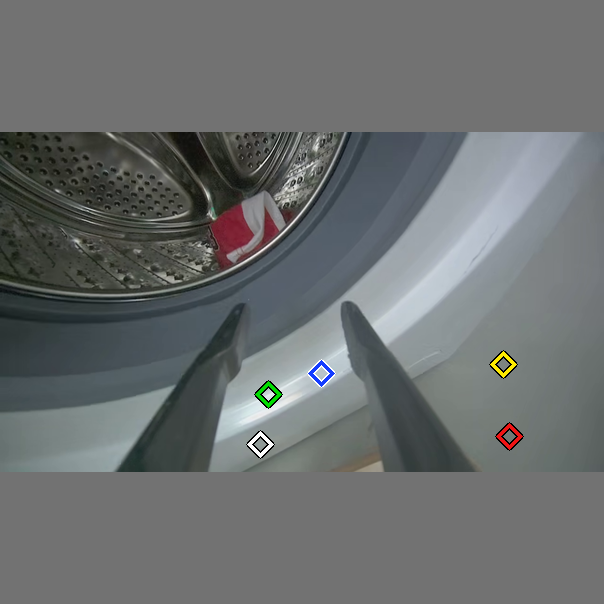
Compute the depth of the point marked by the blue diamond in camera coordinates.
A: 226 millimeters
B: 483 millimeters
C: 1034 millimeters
A: 226 millimeters

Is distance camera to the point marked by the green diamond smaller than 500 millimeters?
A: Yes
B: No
A: Yes

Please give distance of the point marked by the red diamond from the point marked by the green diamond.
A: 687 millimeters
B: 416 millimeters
B: 416 millimeters

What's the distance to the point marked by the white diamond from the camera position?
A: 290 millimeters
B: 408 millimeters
A: 290 millimeters

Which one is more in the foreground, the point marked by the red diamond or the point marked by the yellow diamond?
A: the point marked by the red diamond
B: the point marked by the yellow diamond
A: the point marked by the red diamond

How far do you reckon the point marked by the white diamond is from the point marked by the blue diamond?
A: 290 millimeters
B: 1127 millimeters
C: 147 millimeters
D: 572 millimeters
C: 147 millimeters

